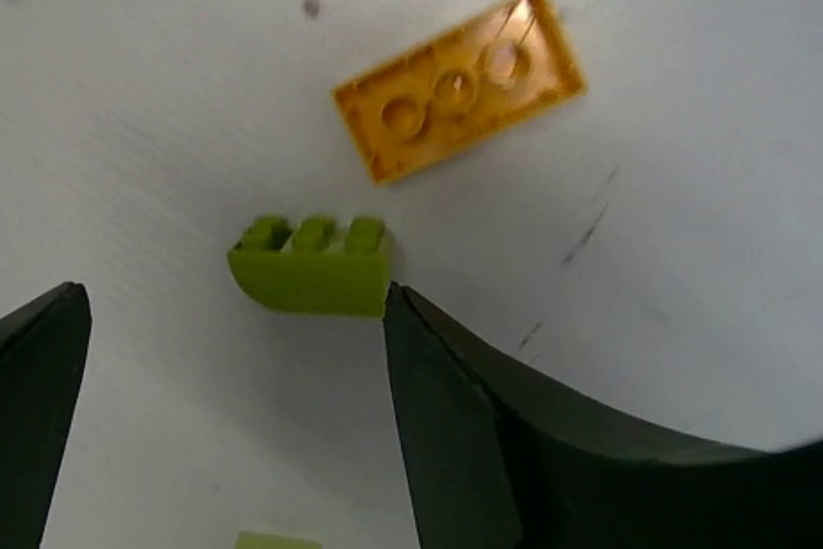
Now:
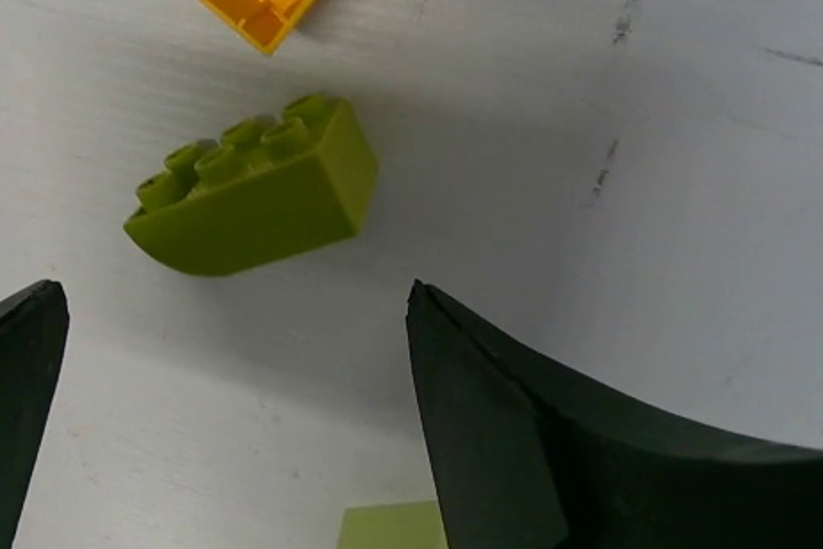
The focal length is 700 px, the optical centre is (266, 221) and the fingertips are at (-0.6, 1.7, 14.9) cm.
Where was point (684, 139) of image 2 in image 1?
[579, 337]
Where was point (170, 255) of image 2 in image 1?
[250, 286]
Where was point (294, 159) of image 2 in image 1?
[361, 255]
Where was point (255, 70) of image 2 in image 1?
[341, 189]
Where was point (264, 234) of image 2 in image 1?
[321, 294]
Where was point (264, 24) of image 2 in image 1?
[377, 167]
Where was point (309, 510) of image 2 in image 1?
[213, 520]
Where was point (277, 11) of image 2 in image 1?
[384, 163]
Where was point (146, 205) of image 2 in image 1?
[245, 244]
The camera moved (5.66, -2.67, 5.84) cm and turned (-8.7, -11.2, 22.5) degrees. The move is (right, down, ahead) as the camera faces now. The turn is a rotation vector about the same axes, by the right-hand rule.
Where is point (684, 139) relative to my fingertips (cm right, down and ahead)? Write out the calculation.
In image 1: (579, 337)
Lens distortion: small
With the camera's turn undone = (579, 337) rotated by (8.7, 11.2, -22.5) degrees = (761, 67)
Parallax in x = 761 - 684 = 77 px
Pixels from centre = 761 - 266 = 495 px
Depth = (focal length * move right - pixels from centre * move ahead) / parallax = (700 * 5.66 - 495 * 5.84) / 77 = (3962 - 2890.8) / 77 = 1071.2 / 77 = 13.9 cm
Right of the camera = (x - centre x) * depth / focal length = (684 - 266) * 13.9 / 700 = 8.3 cm
Down from the camera = (y - centre y) * depth / focal length = (139 - 221) * 13.9 / 700 = -1.6 cm
Offset = (right, down, depth) - fingertips = (8.3, -1.6, 13.9) - (-0.6, 1.7, 14.9) = (8.9, -3.3, -1.0) cm
Is that point where the fingertips would close? no
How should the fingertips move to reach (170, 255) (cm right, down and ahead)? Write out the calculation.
In image 1: (250, 286)
Lens distortion: small
With the camera's turn undone = (250, 286) rotated by (8.7, 11.2, -22.5) degrees = (390, 156)
Parallax in x = 390 - 170 = 220 px
Pixels from centre = 390 - 266 = 124 px
Depth = (focal length * move right - pixels from centre * move ahead) / parallax = (700 * 5.66 - 124 * 5.84) / 220 = (3962 - 724.16) / 220 = 3237.84 / 220 = 14.7 cm
Right of the camera = (x - centre x) * depth / focal length = (170 - 266) * 14.7 / 700 = -2.0 cm
Down from the camera = (y - centre y) * depth / focal length = (255 - 221) * 14.7 / 700 = 0.7 cm
Offset = (right, down, depth) - fingertips = (-2.0, 0.7, 14.7) - (-0.6, 1.7, 14.9) = (-1.4, -1.0, -0.2) cm
Is that point where the fingertips would close? maybe
